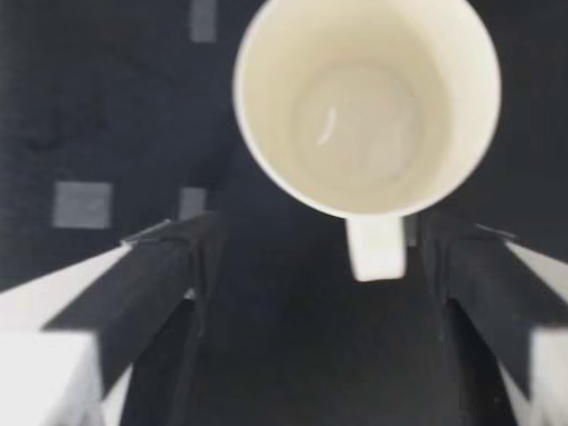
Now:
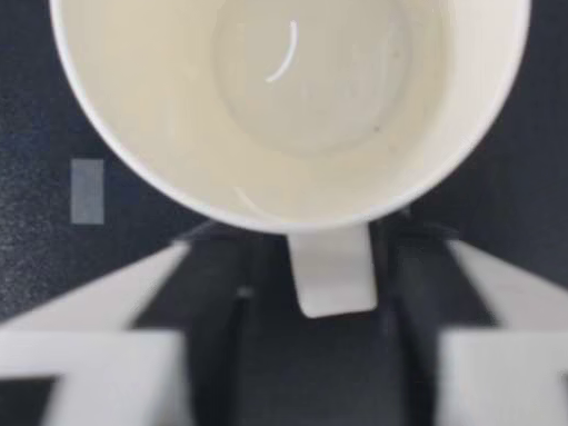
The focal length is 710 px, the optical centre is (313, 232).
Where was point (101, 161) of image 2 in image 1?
[204, 190]
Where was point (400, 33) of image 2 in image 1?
[413, 116]
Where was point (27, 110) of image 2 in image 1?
[155, 152]
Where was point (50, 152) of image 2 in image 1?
[168, 182]
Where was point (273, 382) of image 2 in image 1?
[313, 353]
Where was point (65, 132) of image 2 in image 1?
[180, 169]
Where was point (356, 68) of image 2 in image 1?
[383, 137]
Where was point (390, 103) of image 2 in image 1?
[405, 162]
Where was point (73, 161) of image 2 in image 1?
[184, 189]
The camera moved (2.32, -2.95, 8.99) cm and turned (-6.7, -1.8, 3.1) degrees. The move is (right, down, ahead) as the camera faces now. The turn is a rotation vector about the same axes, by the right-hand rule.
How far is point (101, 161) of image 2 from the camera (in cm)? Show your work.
Match in image 1: (204, 190)
Lens distortion: small
Without the rotation = (204, 190) rotated by (6.7, 1.8, -3.1) degrees = (221, 112)
Shift in x = 221 − 101 = 120 px
Pixels from centre = 221 − 313 = -92 px
Depth = (focal length × move right − pixels from centre × move ahead) ÷ shift = (710 × 2.32 − (-92) × 8.99) ÷ 120 = (1647.2 − (-827.08)) ÷ 120 = 2474.28 ÷ 120 = 20.6 cm
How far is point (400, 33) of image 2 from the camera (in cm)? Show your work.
Match in image 1: (413, 116)
Lens distortion: small
Without the rotation = (413, 116) rotated by (6.7, 1.8, -3.1) degrees = (430, 22)
Shift in x = 430 − 400 = 30 px
Pixels from centre = 430 − 313 = 117 px
Depth = (focal length × move right − pixels from centre × move ahead) ÷ shift = (710 × 2.32 − 117 × 8.99) ÷ 30 = (1647.2 − 1051.83) ÷ 30 = 595.37 ÷ 30 = 19.8 cm
